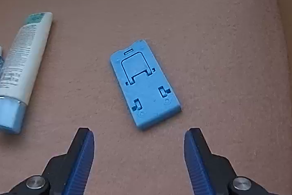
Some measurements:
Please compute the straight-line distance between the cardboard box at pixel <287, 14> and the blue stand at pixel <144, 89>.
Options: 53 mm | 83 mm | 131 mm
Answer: 131 mm
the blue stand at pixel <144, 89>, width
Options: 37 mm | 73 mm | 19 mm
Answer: 37 mm
